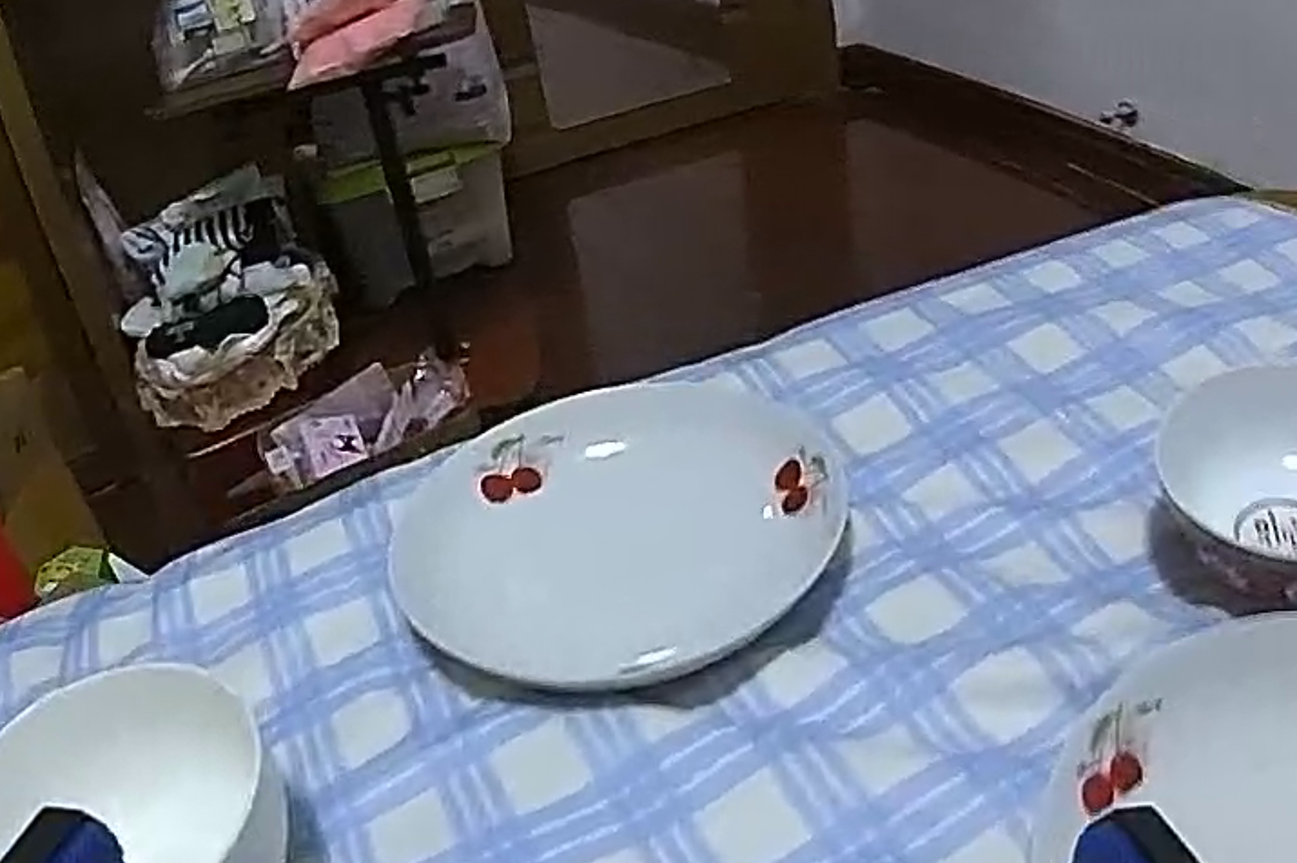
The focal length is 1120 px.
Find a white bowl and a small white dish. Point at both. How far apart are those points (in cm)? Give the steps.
White bowl: pixel (156, 751), depth: about 38.0 cm
Small white dish: pixel (619, 537), depth: about 47.5 cm
Difference across the image: about 18.6 cm
Depth difference = 47.5 - 38.0 = 9.5 cm
Straight-line distance = sqrt(difference across the image^2 + depth difference^2) = sqrt(18.6^2 + 9.5^2) = 20.9 cm
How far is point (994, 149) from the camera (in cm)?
190.9
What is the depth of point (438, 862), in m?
0.352
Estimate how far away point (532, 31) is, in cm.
199.1
